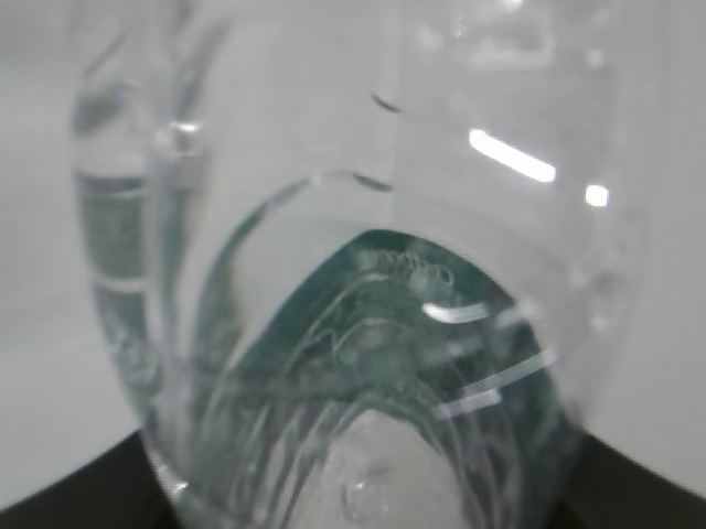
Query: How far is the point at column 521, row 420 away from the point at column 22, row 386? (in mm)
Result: 213
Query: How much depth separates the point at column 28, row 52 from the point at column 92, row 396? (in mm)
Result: 69
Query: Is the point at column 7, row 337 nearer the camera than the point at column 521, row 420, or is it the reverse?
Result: point at column 521, row 420
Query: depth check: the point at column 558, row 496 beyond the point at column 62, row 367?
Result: no
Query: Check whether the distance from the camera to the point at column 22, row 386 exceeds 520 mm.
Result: no
